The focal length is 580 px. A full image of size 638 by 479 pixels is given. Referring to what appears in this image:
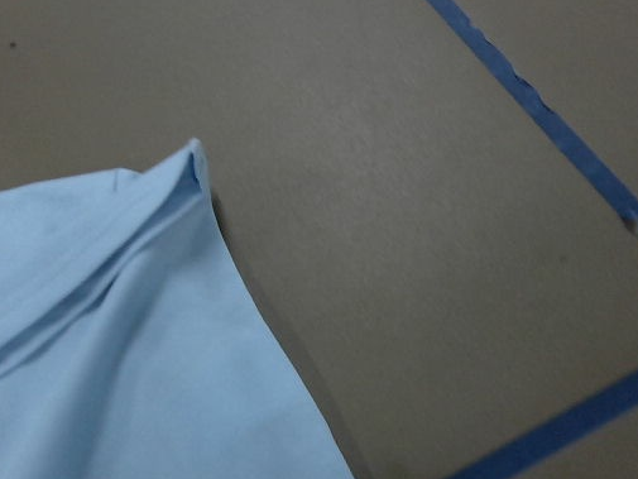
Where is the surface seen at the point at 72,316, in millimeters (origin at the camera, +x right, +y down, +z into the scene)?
(-107, 33, 254)

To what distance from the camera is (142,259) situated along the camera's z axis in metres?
0.256

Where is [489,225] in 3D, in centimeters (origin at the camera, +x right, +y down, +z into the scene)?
(7.0, -0.6, 23.9)

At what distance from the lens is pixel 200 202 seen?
0.265m

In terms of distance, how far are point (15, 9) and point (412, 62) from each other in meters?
0.252

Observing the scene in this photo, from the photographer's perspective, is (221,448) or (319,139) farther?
(319,139)

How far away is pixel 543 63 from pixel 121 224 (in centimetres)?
20.6

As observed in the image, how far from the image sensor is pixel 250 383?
230mm

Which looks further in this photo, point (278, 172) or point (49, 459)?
point (278, 172)

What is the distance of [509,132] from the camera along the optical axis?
255 millimetres

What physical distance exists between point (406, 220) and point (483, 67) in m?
0.086

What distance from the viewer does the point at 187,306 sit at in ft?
0.805

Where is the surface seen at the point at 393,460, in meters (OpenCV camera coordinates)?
(0.026, 0.078, 0.209)

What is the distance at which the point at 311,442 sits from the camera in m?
0.217

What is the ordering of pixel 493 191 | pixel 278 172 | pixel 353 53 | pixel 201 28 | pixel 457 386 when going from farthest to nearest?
pixel 201 28 > pixel 353 53 > pixel 278 172 > pixel 493 191 > pixel 457 386

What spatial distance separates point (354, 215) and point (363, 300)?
0.127 feet

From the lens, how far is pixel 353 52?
0.291 meters

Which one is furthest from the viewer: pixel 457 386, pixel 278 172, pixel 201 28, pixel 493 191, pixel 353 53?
pixel 201 28

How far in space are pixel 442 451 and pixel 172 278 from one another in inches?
5.06

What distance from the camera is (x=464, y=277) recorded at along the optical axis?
0.232 m

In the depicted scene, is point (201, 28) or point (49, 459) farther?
point (201, 28)

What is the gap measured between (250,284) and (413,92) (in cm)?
11.8

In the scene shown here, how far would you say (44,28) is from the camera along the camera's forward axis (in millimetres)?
344
